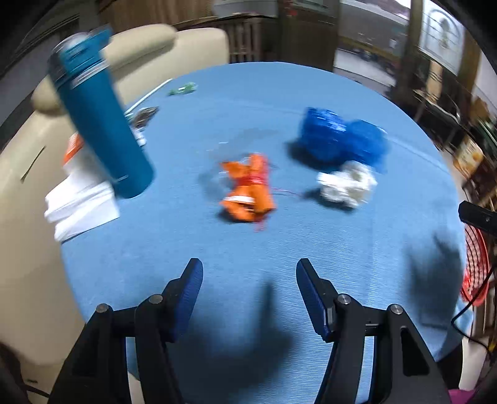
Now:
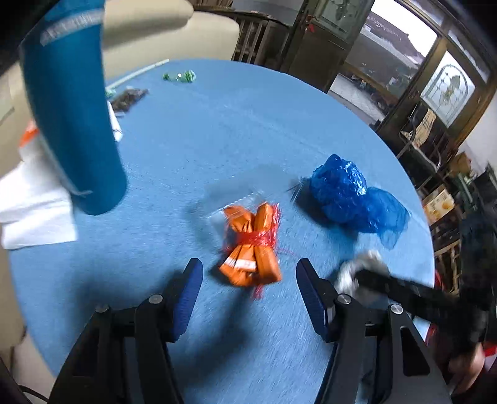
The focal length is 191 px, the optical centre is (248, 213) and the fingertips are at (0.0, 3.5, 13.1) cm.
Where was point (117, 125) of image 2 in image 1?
[139, 135]
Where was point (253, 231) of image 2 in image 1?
[248, 175]
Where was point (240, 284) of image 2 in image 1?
[242, 218]
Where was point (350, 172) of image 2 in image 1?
[324, 116]
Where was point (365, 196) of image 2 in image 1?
[347, 133]
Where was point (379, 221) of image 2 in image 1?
[367, 151]
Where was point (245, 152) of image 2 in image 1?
[242, 128]
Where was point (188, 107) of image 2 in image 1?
[193, 109]
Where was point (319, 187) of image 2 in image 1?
[302, 137]
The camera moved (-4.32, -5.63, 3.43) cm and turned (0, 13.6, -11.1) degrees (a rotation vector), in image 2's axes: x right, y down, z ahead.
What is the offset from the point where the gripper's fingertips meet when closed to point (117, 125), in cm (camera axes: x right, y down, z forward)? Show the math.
Same point in image 1: (139, 135)
Lens distortion: too large to triangulate
Depth ~ 18.4 cm
Right of the camera ~ -16.9 cm
Down from the camera ~ -11.4 cm
Offset = (right, down, depth) - fingertips = (-16.9, -11.4, 18.4) - (0.0, 3.5, 13.1) = (-16.9, -14.9, 5.3) cm
Between the fingers? no
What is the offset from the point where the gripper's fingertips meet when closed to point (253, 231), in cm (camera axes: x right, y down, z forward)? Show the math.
Same point in image 1: (248, 175)
Lens distortion: small
Without the rotation = (248, 175) rotated by (0, -13.6, 11.1) degrees = (210, 170)
Parallax in y = 170 - 231 = -61 px
Pixels from centre = 170 - 213 = -43 px
Depth = (focal length * move down - pixels from centre * move ahead) / parallax = (191 * (-5.63) - (-43) * 3.43) / (-61) = (-1075.33 - (-147.49)) / (-61) = -927.84 / (-61) = 15.2 cm
Right of the camera = (x - centre x) * depth / focal length = (253 - 248) * 15.2 / 191 = 0.4 cm
Down from the camera = (y - centre y) * depth / focal length = (231 - 213) * 15.2 / 191 = 1.4 cm
Offset = (right, down, depth) - fingertips = (0.4, 1.4, 15.2) - (0.0, 3.5, 13.1) = (0.4, -2.1, 2.1) cm
Between the fingers? no
